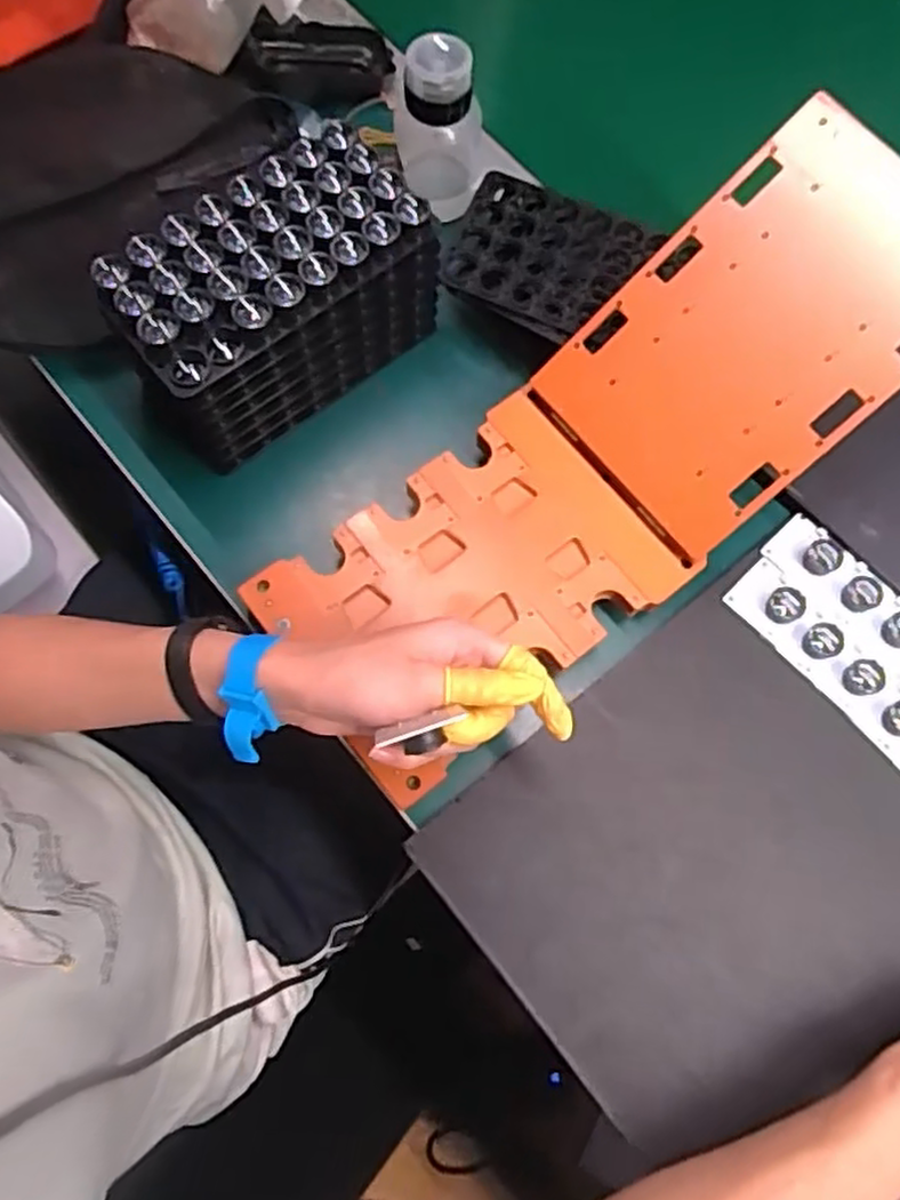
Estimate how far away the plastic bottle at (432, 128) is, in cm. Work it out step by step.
Endpoints: (437, 32), (437, 219)
Real span ≈ 13.4 cm
Span in the image = 219 - 32 = 187 px
Focal length ≈ 800 px
Depth = focal length * real span / span in the image = 800 * 13.4 / 187 = 57.3 cm
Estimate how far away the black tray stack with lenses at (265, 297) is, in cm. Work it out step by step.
Endpoints: (148, 391), (428, 207)
Real span ≈ 21.5 cm
Span in the image = sqrt((428 - 148)^2 + (391 - 207)^2) = 335 px
Depth = focal length * real span / span in the image = 800 * 21.5 / 335 = 51.3 cm
